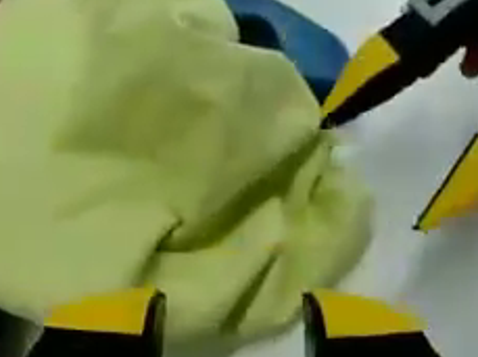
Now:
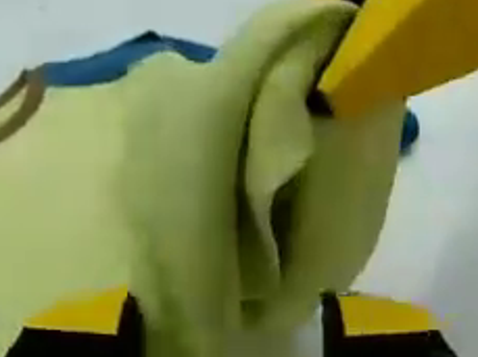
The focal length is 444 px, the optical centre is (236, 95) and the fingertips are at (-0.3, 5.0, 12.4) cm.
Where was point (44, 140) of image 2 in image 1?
out of view
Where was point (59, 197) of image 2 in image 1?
[5, 109]
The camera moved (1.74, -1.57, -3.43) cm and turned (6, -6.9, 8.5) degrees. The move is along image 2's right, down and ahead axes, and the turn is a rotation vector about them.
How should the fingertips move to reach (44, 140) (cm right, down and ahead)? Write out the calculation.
Match in image 1: out of view, so can't triangulate
Depth by eye ≈ 30.3 cm
Right of the camera ≈ -14.1 cm
Down from the camera ≈ 3.4 cm
From the fingertips = (right, down, depth) − fingertips = (-14.1, 3.4, 30.3) − (-0.3, 5.0, 12.4) = (-13.8, -1.6, 17.9) cm
Between the fingers? no
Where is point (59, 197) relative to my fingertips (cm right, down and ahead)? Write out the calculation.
Match in image 1: (5, 109)
Lens distortion: too large to triangulate
Depth by eye ≈ 26.0 cm
Right of the camera ≈ -11.2 cm
Down from the camera ≈ 6.5 cm
From the fingertips = (right, down, depth) − fingertips = (-11.2, 6.5, 26.0) − (-0.3, 5.0, 12.4) = (-10.9, 1.5, 13.6) cm
Between the fingers? no
